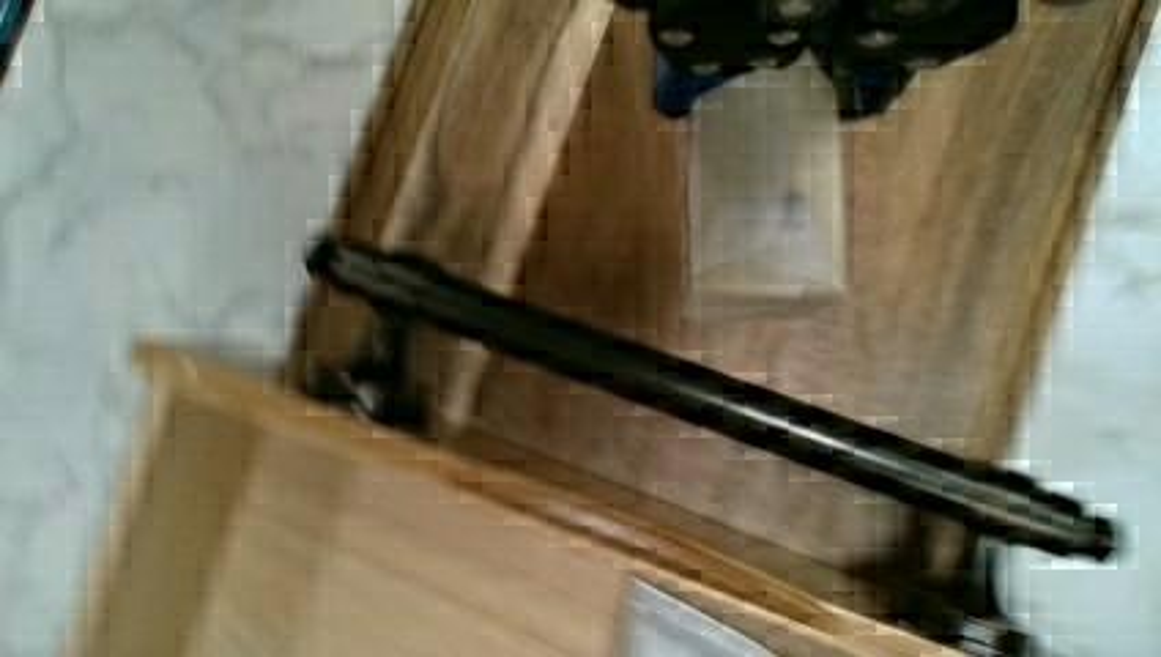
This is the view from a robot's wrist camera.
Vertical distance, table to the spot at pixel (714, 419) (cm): 7.5
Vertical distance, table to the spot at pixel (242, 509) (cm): 2.4
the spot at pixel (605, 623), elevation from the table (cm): 2.6
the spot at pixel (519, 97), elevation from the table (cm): 1.6
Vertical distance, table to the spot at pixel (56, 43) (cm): 0.0
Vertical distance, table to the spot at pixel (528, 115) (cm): 1.6
